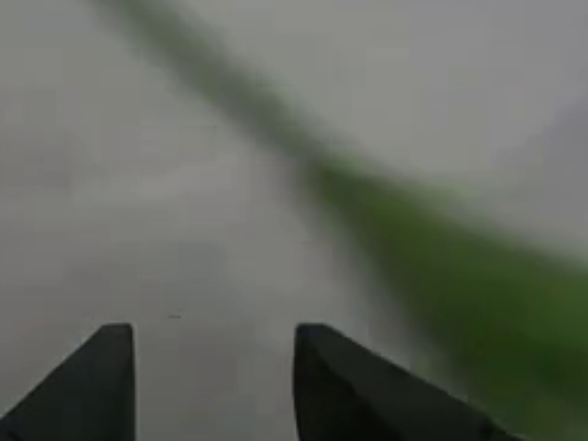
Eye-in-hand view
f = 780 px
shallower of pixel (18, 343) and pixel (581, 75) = Pixel (18, 343).
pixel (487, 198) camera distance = 6 in.
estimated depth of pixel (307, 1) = 6 in.
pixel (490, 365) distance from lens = 6 in.
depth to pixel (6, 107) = 5 in.
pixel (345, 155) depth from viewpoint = 6 in.
